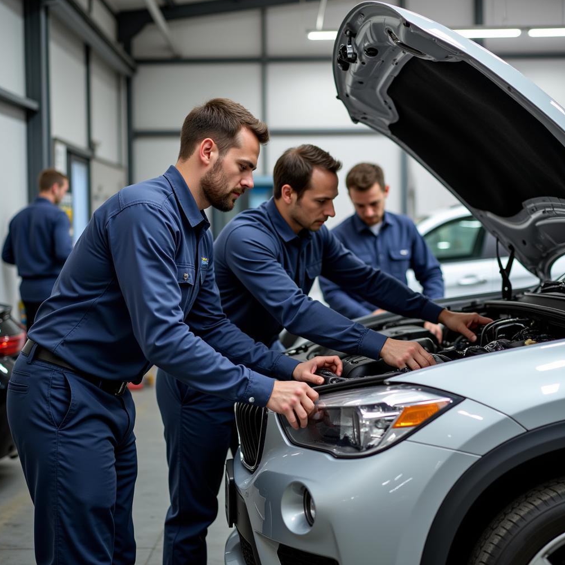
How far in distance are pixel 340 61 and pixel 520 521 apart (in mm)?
1631

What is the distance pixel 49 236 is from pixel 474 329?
411cm

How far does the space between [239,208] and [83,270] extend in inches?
387

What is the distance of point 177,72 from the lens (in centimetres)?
1265

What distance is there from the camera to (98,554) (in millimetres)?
1765

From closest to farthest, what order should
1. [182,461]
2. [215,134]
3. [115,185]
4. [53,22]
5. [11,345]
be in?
[215,134]
[182,461]
[11,345]
[53,22]
[115,185]

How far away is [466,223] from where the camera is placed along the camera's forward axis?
6077 millimetres

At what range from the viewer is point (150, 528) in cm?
315

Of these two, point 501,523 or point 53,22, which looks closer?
point 501,523

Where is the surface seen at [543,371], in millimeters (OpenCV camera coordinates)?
(618, 210, 1583)

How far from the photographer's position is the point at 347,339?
7.35 ft

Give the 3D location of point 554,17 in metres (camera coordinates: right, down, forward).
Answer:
(4.94, -4.82, 12.17)

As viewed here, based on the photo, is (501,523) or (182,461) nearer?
(501,523)

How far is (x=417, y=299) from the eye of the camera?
2742 millimetres

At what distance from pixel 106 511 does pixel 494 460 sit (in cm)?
101

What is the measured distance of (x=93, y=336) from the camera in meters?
1.77

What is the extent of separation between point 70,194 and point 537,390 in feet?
28.1

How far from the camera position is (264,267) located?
241cm

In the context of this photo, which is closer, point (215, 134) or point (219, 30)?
point (215, 134)

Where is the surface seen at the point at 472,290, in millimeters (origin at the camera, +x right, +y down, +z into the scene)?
(1639, 70, 5774)

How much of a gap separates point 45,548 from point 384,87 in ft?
6.13

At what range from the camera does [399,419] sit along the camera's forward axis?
155 cm

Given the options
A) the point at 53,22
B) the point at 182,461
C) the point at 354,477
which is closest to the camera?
the point at 354,477
